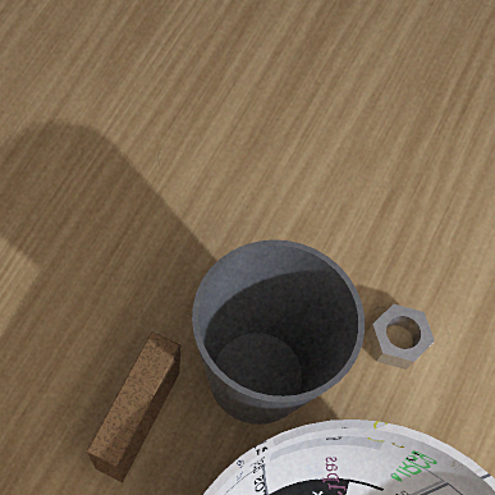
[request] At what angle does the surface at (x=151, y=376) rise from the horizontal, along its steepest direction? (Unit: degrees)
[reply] 0°.
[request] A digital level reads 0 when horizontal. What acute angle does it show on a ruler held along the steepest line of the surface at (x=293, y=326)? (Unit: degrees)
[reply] 83°.
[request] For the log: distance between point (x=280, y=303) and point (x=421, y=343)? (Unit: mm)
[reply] 91mm.
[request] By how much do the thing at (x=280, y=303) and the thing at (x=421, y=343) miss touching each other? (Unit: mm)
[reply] 41mm.
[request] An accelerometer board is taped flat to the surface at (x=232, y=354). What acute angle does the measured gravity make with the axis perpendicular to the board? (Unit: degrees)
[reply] 0°.
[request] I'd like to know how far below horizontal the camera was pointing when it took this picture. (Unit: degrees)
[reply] 65°.
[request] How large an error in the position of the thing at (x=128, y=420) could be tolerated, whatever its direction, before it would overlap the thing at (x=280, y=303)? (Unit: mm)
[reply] 11mm.
